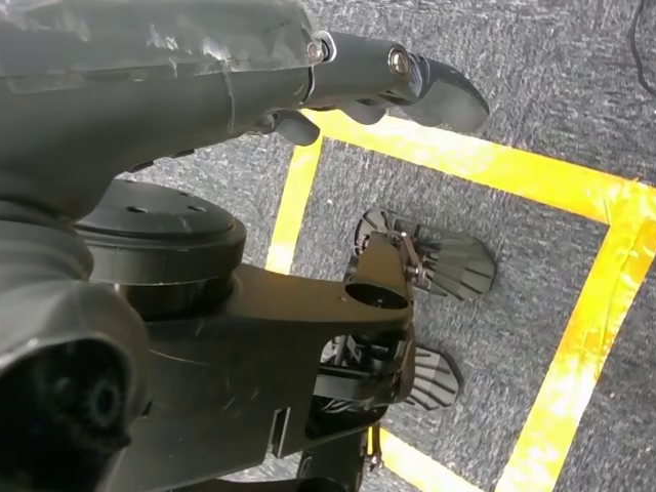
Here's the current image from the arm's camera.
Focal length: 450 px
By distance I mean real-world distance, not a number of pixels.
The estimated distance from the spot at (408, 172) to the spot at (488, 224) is 12.1 centimeters.
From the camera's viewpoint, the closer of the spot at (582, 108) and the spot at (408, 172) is the spot at (582, 108).
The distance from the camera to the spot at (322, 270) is 64.1 centimeters.
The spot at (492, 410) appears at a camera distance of 51.6 centimeters.
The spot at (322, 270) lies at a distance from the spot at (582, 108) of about 38.2 centimeters.
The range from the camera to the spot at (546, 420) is 48.2 centimeters.
